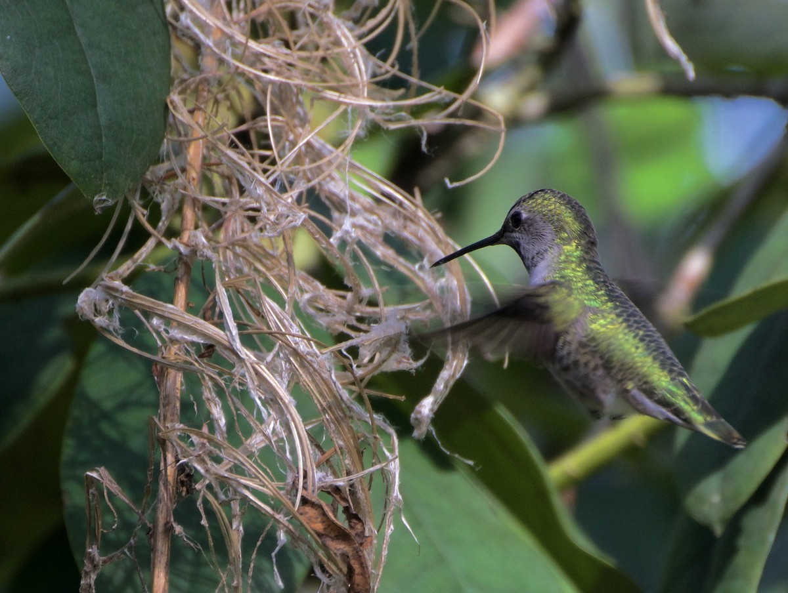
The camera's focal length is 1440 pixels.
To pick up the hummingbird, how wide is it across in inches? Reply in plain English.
About 1.1 inches across.
